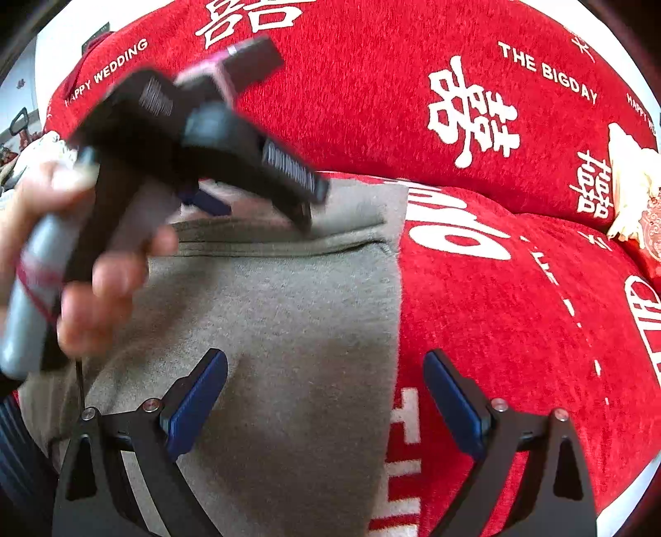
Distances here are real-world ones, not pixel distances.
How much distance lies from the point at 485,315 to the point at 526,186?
1.192 feet

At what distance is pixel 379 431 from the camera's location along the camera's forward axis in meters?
0.11

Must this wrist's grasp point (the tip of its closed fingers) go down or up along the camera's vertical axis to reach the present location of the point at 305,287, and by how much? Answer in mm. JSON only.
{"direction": "up", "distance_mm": 33}

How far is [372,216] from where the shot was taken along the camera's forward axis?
0.19m

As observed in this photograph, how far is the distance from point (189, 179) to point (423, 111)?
380 mm

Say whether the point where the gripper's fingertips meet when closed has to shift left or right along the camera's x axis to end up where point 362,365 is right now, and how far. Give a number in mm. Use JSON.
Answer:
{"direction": "right", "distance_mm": 20}

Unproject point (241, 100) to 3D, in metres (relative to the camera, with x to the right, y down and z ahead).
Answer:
(-0.140, -0.308, 0.335)

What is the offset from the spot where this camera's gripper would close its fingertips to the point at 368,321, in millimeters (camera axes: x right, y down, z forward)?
(25, -13, 19)

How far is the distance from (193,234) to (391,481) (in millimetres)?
226

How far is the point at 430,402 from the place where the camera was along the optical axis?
119mm

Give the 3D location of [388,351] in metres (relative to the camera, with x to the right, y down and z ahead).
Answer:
(0.036, 0.038, 0.134)

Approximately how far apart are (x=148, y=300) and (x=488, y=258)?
317mm

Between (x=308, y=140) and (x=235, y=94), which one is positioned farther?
(x=308, y=140)

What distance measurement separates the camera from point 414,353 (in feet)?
0.47

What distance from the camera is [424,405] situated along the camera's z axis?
0.12 metres

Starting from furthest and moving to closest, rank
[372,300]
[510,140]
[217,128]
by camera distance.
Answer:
[510,140], [372,300], [217,128]

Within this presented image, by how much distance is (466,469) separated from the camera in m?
0.09

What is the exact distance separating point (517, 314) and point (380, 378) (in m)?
0.14

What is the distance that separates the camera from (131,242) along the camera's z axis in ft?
0.28

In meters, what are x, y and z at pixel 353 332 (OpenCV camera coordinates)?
(0.017, 0.030, 0.146)

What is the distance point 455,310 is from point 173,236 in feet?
0.61

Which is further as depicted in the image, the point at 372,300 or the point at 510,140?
the point at 510,140

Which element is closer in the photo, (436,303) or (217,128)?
(217,128)

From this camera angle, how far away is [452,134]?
31.9 cm

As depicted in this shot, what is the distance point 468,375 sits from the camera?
5.05 inches

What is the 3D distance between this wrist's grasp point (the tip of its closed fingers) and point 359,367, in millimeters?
20

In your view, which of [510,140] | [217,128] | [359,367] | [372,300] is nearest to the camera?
[217,128]
